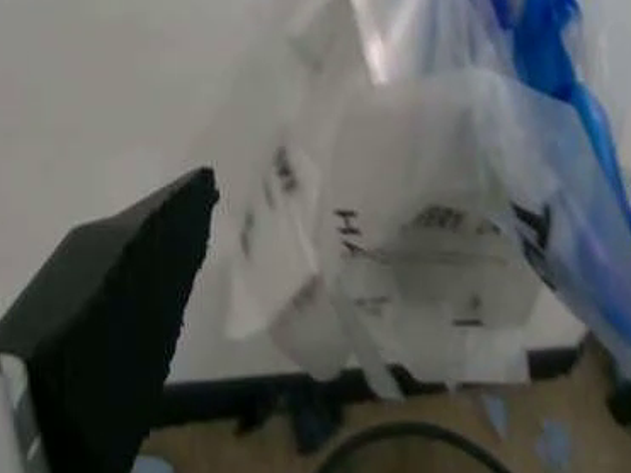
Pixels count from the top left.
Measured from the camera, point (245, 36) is 41.8 centimeters away.
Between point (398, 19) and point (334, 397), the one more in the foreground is point (398, 19).
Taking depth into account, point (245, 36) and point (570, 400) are 70.6 centimeters apart.
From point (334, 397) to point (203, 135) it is 35.4 centimeters.
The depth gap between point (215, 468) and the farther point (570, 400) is 21.3 centimeters.
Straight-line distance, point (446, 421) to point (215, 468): 31.7 centimeters.
